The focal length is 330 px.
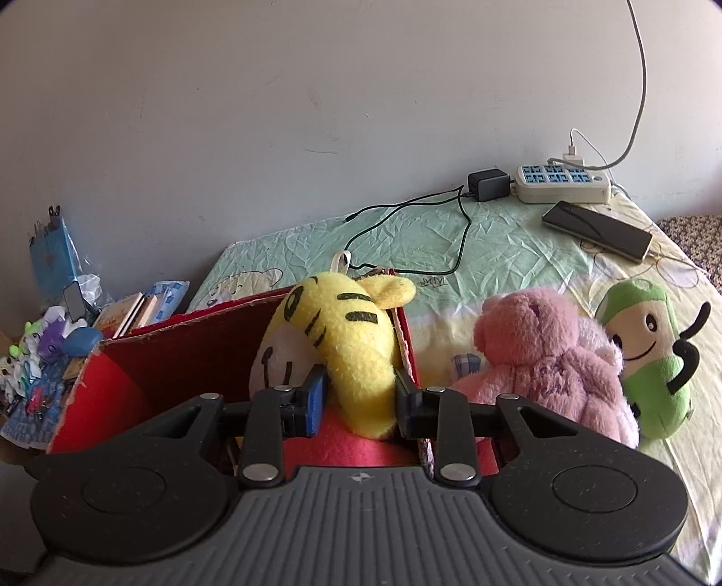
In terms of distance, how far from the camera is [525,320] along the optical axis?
6.89 inches

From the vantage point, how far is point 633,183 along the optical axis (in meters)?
0.534

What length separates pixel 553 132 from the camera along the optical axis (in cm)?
50.0

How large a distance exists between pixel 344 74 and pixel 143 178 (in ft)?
1.493

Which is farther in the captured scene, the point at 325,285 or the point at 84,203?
the point at 84,203

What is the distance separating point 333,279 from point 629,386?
22.5cm

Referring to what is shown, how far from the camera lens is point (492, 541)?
3.9cm

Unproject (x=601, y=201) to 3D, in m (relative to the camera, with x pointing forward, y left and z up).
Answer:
(0.430, -0.385, 0.148)

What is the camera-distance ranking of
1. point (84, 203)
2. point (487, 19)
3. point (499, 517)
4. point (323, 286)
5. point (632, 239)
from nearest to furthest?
1. point (499, 517)
2. point (323, 286)
3. point (632, 239)
4. point (487, 19)
5. point (84, 203)

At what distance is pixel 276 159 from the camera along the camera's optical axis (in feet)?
1.829

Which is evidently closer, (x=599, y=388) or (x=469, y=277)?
(x=599, y=388)

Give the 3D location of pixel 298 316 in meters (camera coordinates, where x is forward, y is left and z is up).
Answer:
(0.161, 0.032, -0.012)

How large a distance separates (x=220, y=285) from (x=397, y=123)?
1.335ft

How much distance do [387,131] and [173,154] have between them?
409mm

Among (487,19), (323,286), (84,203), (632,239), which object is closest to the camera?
(323,286)

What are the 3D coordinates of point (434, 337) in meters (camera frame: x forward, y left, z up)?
(0.338, -0.073, -0.046)

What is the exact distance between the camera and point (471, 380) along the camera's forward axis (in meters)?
0.198

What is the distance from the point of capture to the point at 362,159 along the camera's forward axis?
557mm

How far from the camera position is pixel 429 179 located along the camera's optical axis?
576mm

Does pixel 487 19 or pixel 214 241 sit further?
pixel 214 241

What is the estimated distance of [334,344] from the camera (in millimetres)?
145

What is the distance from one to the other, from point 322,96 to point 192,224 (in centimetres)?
37.3

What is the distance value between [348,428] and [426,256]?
0.352m
